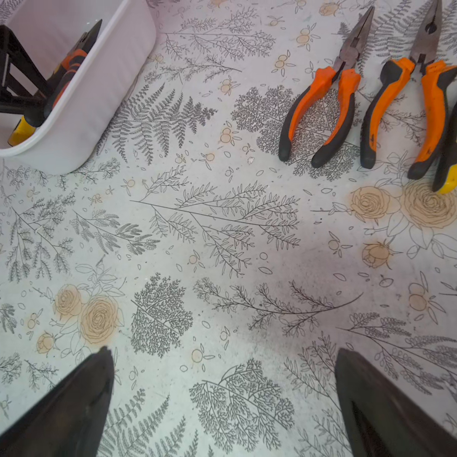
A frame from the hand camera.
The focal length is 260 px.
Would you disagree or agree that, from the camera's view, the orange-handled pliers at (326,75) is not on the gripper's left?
agree
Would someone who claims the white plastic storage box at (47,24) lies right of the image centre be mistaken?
yes
